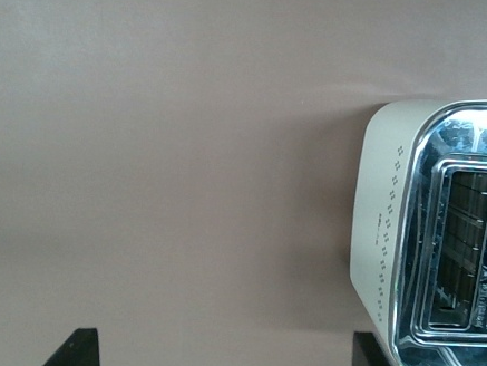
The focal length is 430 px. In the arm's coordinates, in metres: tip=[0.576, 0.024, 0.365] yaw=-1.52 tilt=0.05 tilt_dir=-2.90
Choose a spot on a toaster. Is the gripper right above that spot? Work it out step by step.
Toaster: at (473, 238)
Where the gripper would land: (243, 182)
Offset right in the image ≈ 0.198 m
Offset up in the image ≈ -0.022 m
Image right, in the arm's axes = (cos(yaw), sin(yaw)) = (cos(-1.52), sin(-1.52)) = (0.051, -0.999)
Image up, in the arm's axes = (-sin(yaw), cos(yaw)) = (0.999, 0.051)
Move = offset right * image right + offset up * image up = 0.198 * (0.051, -0.999) + (-0.022) * (0.999, 0.051) = (-0.012, -0.199) m
Target = tip + move = (0.576, 0.024) + (-0.012, -0.199) = (0.564, -0.175) m
Distance to move = sqrt((-0.012)^2 + (-0.199)^2) = 0.199 m
Lined up (within 0.02 m)? 0.199 >= 0.02, so no
